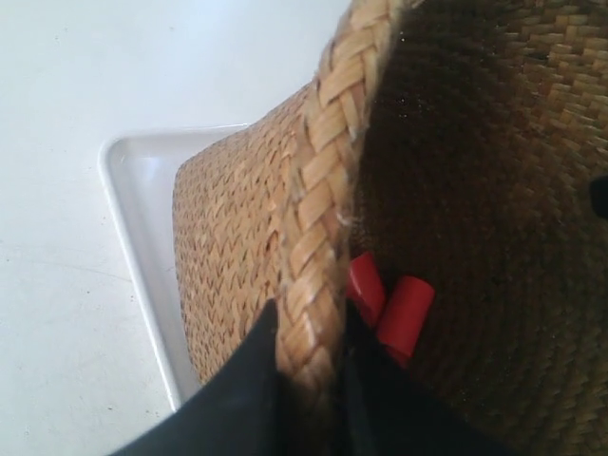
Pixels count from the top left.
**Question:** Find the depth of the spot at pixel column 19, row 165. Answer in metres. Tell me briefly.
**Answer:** The spot at pixel column 19, row 165 has a depth from the camera of 0.333 m.

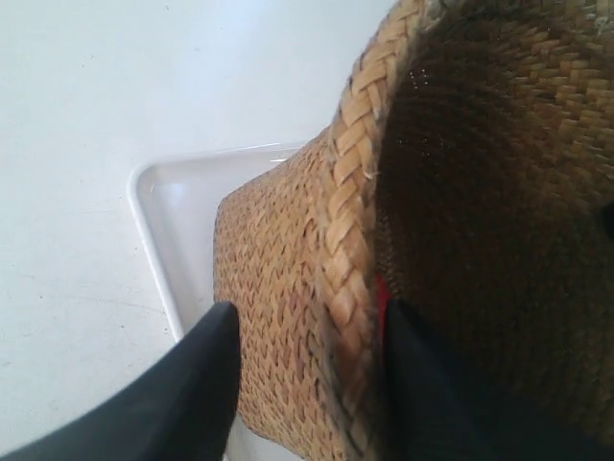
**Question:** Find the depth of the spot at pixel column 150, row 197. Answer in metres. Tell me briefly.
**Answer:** The spot at pixel column 150, row 197 has a depth from the camera of 0.365 m.

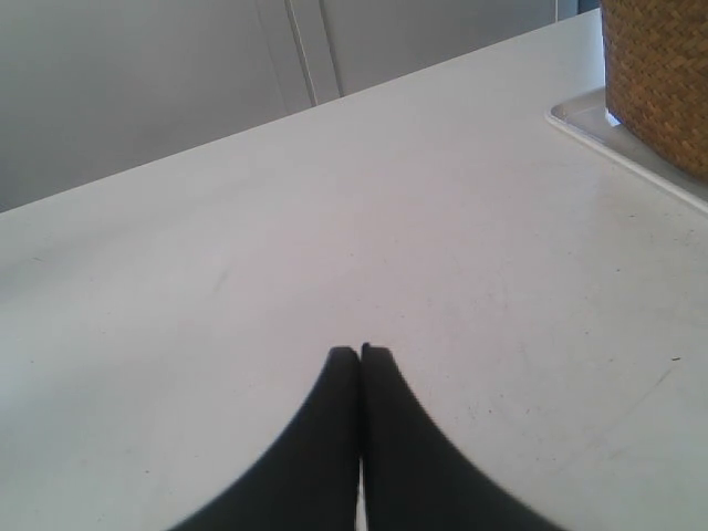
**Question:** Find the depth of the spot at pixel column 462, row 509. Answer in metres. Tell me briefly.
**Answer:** The spot at pixel column 462, row 509 has a depth from the camera of 0.066 m.

